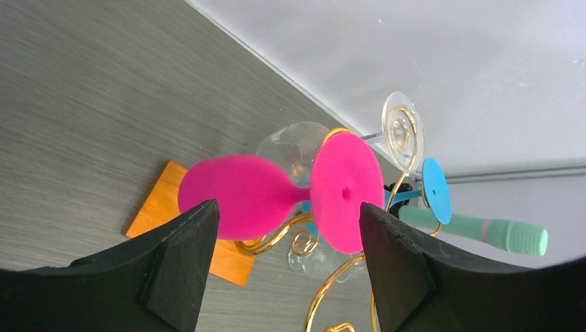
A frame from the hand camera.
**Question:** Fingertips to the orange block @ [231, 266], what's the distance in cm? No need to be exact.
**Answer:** 38 cm

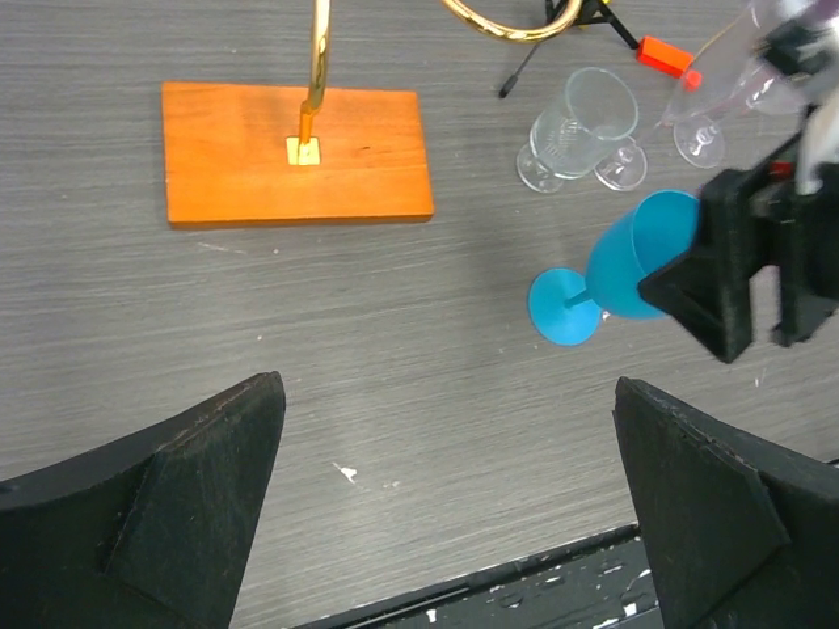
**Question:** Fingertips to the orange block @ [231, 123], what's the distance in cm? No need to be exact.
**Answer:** 40 cm

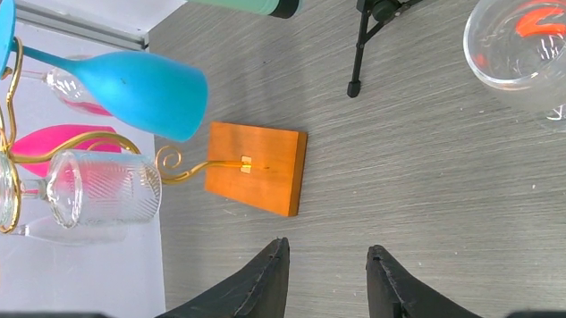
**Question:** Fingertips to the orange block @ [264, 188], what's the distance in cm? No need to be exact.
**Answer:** 44 cm

